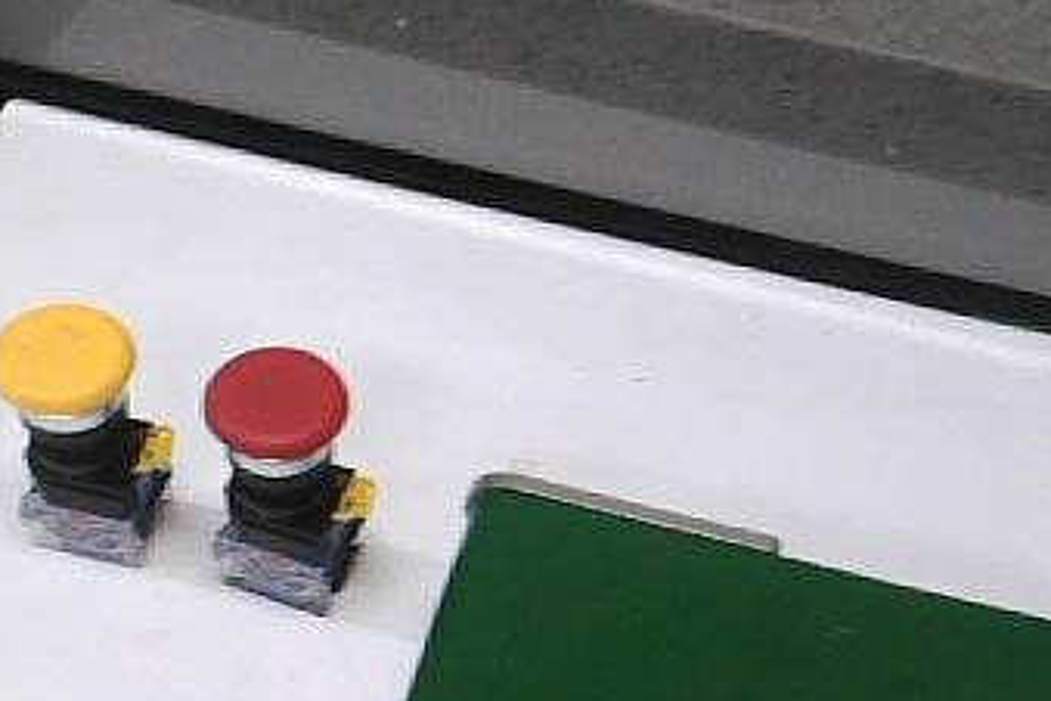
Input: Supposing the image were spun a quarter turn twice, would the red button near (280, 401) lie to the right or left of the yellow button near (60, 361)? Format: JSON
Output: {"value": "left"}
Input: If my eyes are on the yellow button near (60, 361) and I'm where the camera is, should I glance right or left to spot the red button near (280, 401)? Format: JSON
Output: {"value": "right"}
